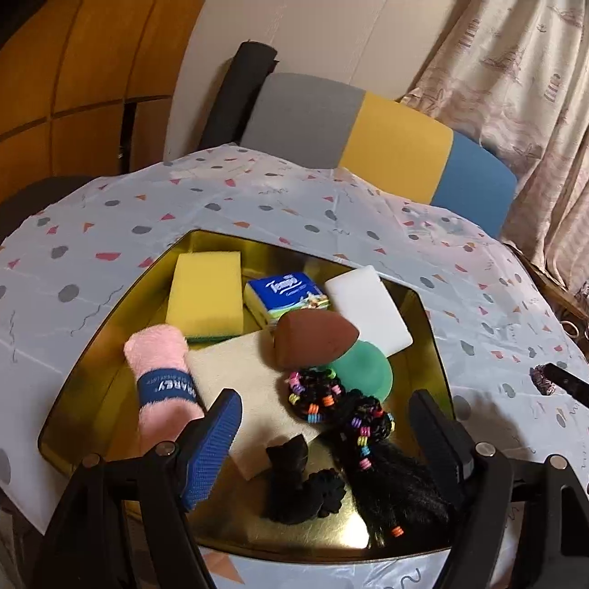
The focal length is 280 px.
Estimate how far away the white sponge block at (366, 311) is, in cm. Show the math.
Actual span ~ 9.6 cm
Edge pixels: (346, 272), (389, 355)
Span in the image = sqrt((389 - 346)**2 + (355 - 272)**2) = 93 px
Distance from the camera = focal length * actual span / span in the image = 280 * 9.6 / 93 = 28.9 cm
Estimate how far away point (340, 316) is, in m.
0.214
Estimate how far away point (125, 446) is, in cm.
14.5
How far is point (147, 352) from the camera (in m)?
0.173
